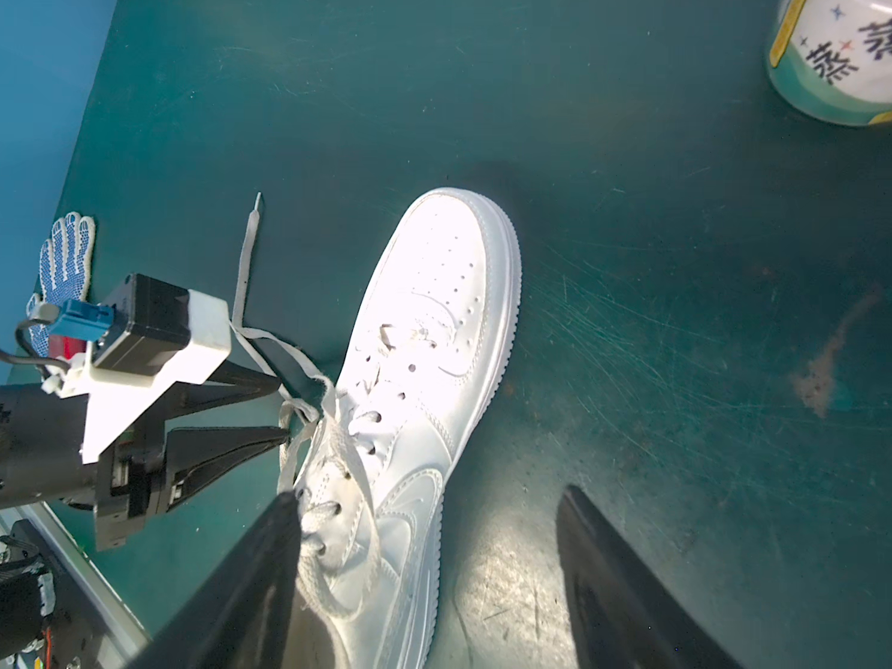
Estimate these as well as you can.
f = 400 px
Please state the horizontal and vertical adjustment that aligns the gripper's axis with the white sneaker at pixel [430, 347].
right 0.7 centimeters / down 2.5 centimeters
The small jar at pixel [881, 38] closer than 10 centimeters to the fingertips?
no
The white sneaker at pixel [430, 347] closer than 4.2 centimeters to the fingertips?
no
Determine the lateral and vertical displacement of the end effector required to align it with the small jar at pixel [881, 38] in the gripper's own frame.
right 16.6 centimeters / up 9.4 centimeters
